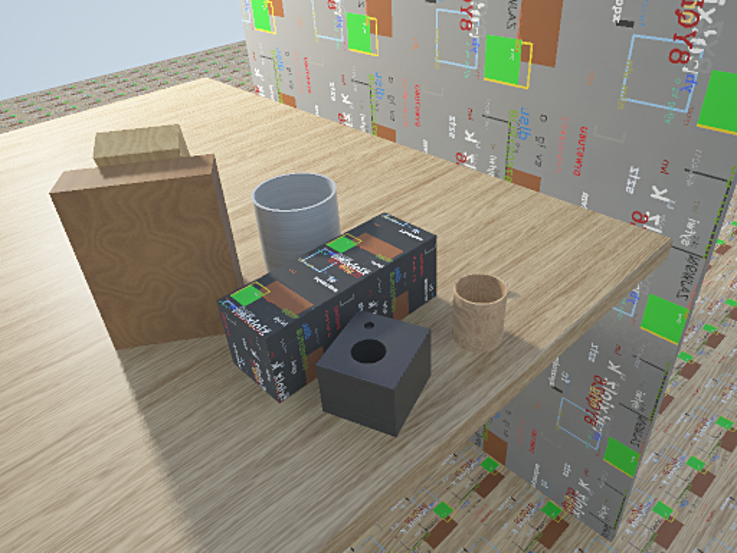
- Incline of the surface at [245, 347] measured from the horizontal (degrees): 90 deg
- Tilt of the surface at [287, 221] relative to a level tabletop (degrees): 90 deg
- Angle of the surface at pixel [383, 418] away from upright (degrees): 0 deg
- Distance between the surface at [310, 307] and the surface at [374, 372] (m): 0.083 m
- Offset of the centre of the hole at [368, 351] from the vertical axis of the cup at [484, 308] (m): 0.129 m
